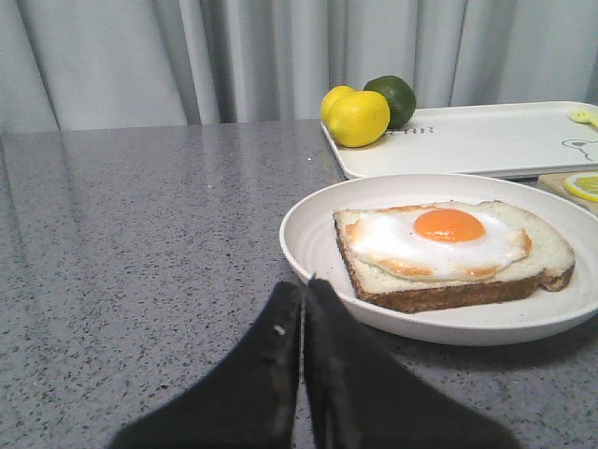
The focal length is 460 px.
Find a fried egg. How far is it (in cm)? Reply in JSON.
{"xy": [440, 239], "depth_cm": 27.4}
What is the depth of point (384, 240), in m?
0.274
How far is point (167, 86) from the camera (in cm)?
67.3
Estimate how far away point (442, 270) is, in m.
0.249
